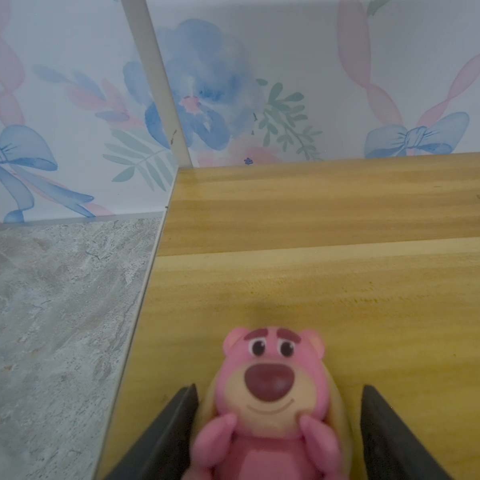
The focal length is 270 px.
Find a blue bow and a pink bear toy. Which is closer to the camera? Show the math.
Blue bow: at (388, 141), depth: about 38.4 cm
Pink bear toy: at (265, 437), depth: about 7.2 cm
Depths: 7.2 < 38.4
Closer to the camera: pink bear toy
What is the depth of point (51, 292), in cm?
32.8
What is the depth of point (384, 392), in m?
0.109
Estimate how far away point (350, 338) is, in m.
0.122
